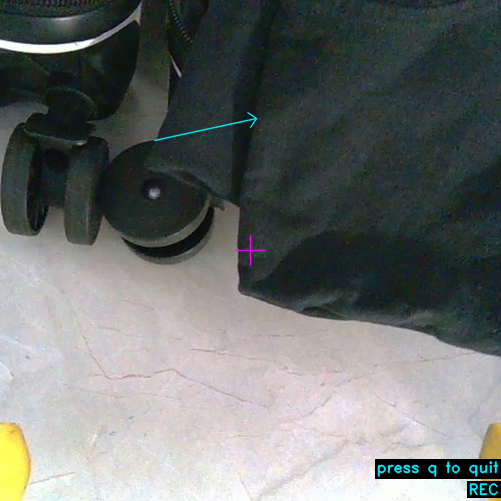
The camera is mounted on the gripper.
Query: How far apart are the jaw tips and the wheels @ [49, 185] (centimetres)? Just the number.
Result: 18.1
